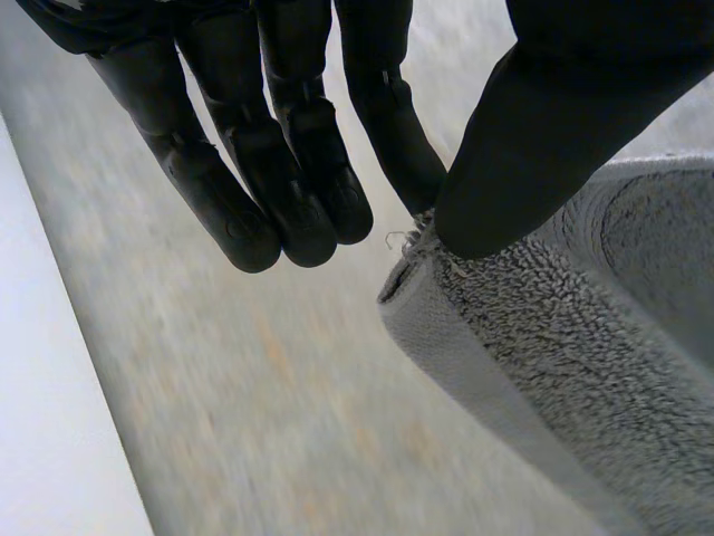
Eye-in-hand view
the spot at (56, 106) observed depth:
24 in
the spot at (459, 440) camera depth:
19 in
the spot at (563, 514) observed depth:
18 in
